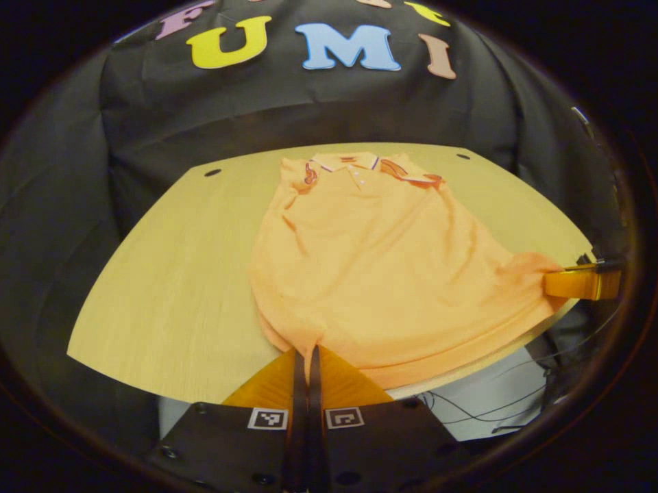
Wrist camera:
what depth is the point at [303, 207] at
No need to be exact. 0.37m
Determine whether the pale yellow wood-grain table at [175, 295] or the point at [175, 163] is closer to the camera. the pale yellow wood-grain table at [175, 295]
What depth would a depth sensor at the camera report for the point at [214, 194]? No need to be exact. 0.46m
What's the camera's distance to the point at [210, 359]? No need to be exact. 0.17m
